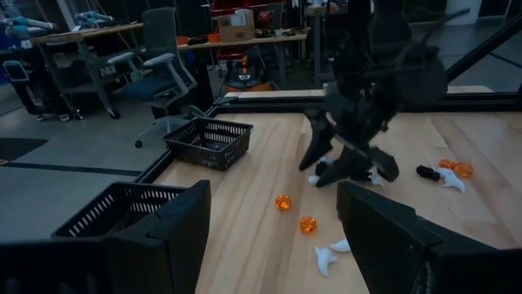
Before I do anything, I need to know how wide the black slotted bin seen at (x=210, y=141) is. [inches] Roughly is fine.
about 7 inches

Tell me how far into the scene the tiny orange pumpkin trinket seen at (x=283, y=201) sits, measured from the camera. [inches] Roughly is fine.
about 15 inches

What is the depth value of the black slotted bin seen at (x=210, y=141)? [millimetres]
about 596 millimetres

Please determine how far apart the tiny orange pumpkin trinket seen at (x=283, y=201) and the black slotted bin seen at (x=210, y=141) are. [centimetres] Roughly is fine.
about 27 centimetres

